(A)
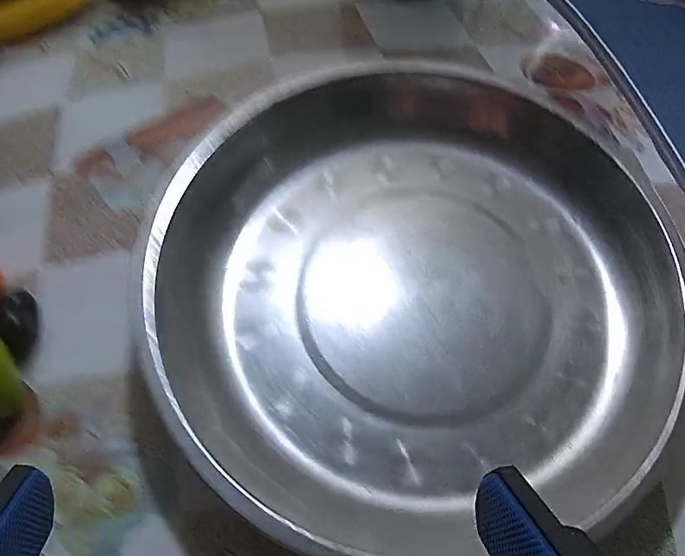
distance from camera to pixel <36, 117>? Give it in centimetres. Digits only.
28.7
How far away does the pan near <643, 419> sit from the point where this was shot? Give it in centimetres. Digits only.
18.1
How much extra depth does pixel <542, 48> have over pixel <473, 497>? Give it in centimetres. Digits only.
13.7
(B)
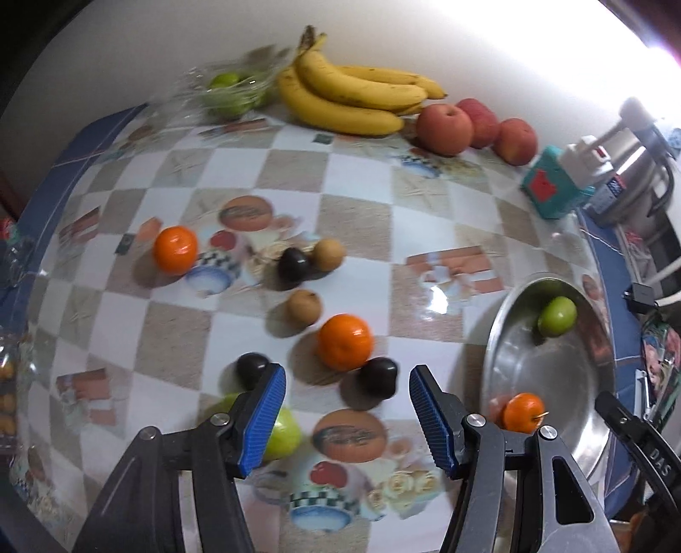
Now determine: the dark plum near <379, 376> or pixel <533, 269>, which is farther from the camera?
pixel <533, 269>
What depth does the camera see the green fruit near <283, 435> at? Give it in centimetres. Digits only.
13.3
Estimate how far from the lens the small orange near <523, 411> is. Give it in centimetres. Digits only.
15.8
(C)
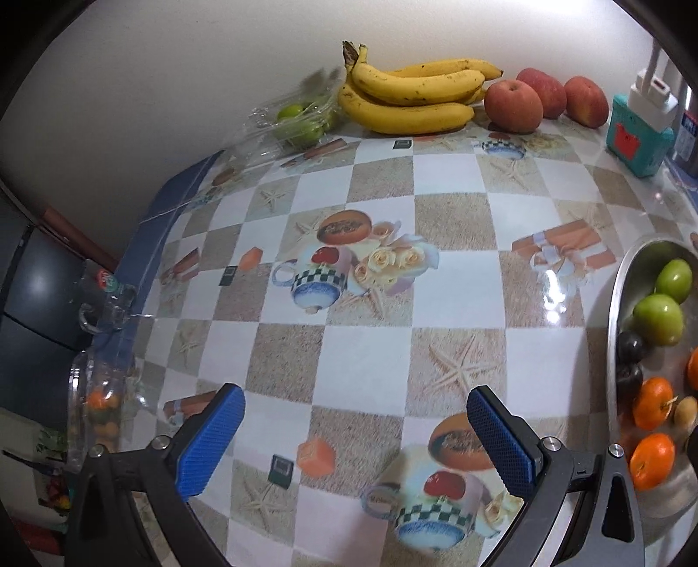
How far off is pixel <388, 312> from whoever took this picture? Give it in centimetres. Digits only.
19.5
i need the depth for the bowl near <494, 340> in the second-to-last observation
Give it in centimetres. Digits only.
16.8
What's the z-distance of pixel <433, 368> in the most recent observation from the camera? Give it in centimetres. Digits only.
16.9
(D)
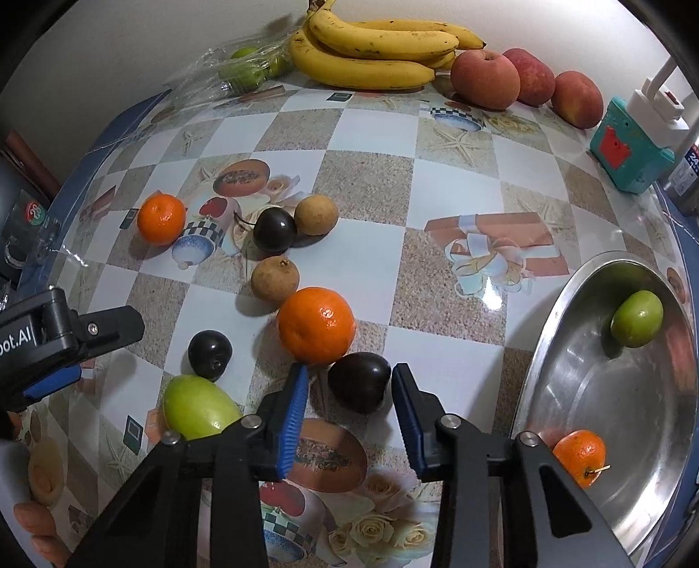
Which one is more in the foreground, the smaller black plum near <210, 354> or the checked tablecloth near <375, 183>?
smaller black plum
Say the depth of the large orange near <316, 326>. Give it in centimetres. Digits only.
11.3
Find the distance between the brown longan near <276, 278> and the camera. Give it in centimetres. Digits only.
13.3
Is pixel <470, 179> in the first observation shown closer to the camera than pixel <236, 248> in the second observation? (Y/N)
N
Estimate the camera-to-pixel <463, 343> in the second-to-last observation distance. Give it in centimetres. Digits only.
16.9
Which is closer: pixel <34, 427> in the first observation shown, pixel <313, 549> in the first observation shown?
pixel <313, 549> in the first observation shown
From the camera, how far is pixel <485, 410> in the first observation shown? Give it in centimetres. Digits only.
20.3
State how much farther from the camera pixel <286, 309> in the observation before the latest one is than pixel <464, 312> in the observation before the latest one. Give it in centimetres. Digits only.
5.0
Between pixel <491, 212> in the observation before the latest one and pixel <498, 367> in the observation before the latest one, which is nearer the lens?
pixel <498, 367> in the observation before the latest one
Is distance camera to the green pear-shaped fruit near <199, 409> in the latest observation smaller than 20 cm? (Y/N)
Y
